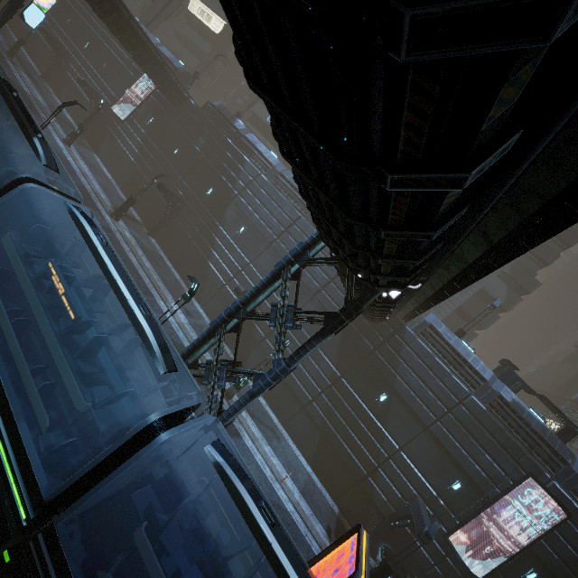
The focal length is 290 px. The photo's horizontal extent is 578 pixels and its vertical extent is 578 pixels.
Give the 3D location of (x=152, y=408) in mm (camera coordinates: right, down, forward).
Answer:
(-4749, 4154, 10031)

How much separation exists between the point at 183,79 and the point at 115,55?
983 centimetres

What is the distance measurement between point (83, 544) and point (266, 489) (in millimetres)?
10680

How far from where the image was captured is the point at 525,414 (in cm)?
1856

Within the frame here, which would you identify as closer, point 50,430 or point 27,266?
point 50,430

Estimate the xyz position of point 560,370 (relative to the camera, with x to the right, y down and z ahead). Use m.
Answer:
(43.61, 13.13, 46.44)

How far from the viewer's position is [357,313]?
954 centimetres

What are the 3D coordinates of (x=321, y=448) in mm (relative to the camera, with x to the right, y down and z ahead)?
(2399, 11600, 21031)

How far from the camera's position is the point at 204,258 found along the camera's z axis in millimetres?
26375

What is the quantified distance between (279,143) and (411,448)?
2160 cm

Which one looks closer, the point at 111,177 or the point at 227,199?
the point at 227,199

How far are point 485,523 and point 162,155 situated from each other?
39803mm

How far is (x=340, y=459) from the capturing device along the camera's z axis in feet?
67.5

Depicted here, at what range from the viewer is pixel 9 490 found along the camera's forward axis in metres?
6.10

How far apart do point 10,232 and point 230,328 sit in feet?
23.6

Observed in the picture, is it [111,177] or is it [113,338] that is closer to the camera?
[113,338]

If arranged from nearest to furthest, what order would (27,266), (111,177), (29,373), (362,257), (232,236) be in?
1. (362,257)
2. (29,373)
3. (27,266)
4. (232,236)
5. (111,177)

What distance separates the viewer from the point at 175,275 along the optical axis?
2617cm

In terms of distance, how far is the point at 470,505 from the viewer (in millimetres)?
17906

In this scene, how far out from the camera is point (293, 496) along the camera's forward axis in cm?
1666

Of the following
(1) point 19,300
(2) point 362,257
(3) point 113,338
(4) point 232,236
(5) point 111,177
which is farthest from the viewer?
(5) point 111,177

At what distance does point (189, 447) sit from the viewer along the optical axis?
932cm

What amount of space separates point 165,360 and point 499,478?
71.1ft
